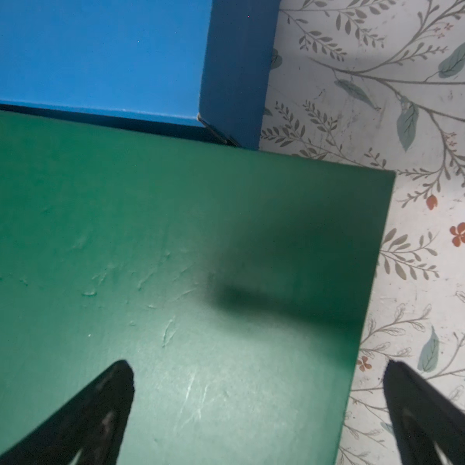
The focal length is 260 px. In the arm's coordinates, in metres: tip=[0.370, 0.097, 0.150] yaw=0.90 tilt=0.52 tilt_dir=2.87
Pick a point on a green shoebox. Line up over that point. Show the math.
Green shoebox: at (184, 257)
Going straight down, the gripper lands at: (275, 347)
Offset right in the image ≈ -0.045 m
Offset up in the image ≈ 0.038 m
Image right, in the arm's axes = (cos(yaw), sin(yaw)) = (cos(0.90), sin(0.90)) = (0.622, 0.783)
Image up, in the arm's axes = (-sin(yaw), cos(yaw)) = (-0.783, 0.622)
Move = offset right × image right + offset up × image up = -0.045 × (0.622, 0.783) + 0.038 × (-0.783, 0.622) = (-0.058, -0.012) m
Target = tip + move = (0.370, 0.097) + (-0.058, -0.012) = (0.312, 0.085) m
Distance to move = √((-0.058)² + (-0.012)²) = 0.059 m
Already lined up (within 0.02 m)? 0.059 ≥ 0.02, so no
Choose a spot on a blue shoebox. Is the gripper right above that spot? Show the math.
Blue shoebox: at (163, 63)
Going straight down, the gripper lands at: (275, 347)
Offset right in the image ≈ -0.057 m
Offset up in the image ≈ 0.128 m
Image right, in the arm's axes = (cos(yaw), sin(yaw)) = (cos(0.90), sin(0.90)) = (0.622, 0.783)
Image up, in the arm's axes = (-sin(yaw), cos(yaw)) = (-0.783, 0.622)
Move = offset right × image right + offset up × image up = -0.057 × (0.622, 0.783) + 0.128 × (-0.783, 0.622) = (-0.136, 0.035) m
Target = tip + move = (0.370, 0.097) + (-0.136, 0.035) = (0.234, 0.132) m
Distance to move = √((-0.136)² + 0.035²) = 0.140 m
Lined up (within 0.02 m)? 0.140 ≥ 0.02, so no
